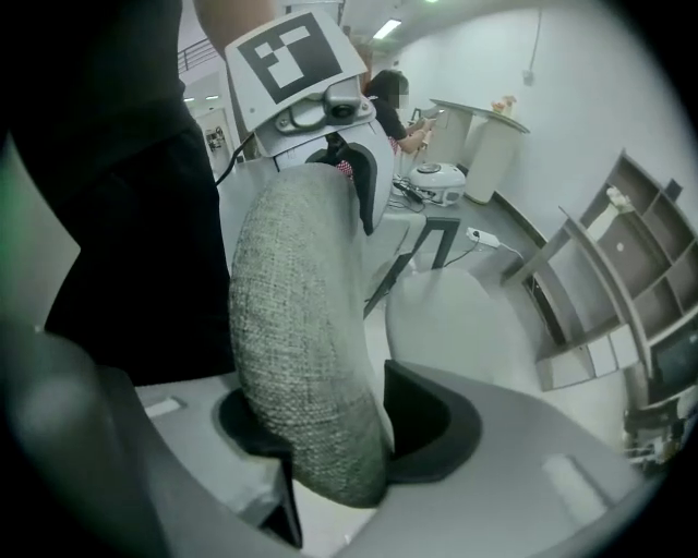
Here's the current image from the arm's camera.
From where this photo was taken, how far away is point [409, 140]?
29.7 inches

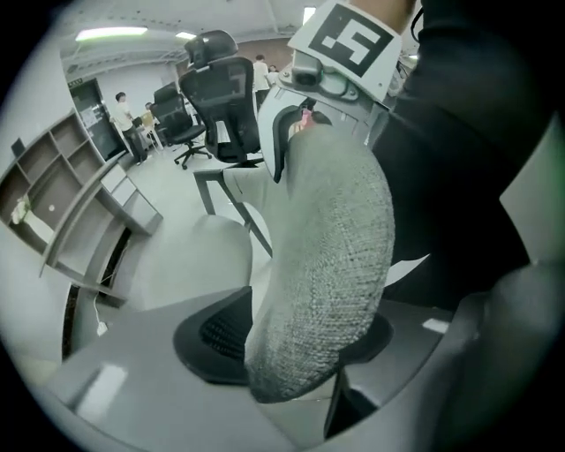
From where this photo was taken, how far away is point [273, 161]?
6.2 inches

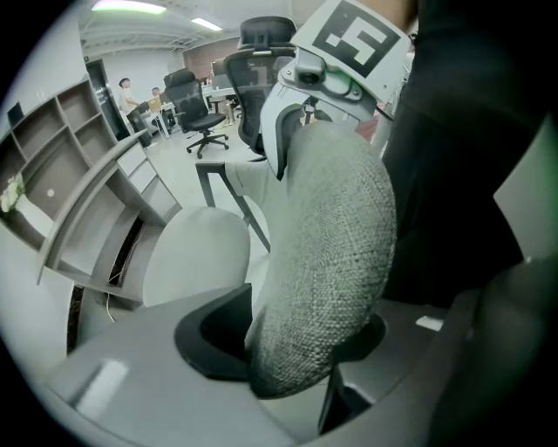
From where this photo was taken, how far away is point [221, 115]?
56.3 inches

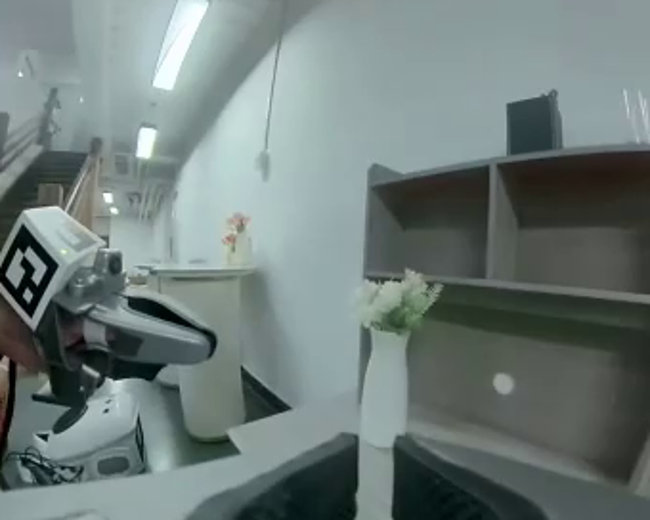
From where this photo was taken, how far away is point [410, 207]?
29.4 inches

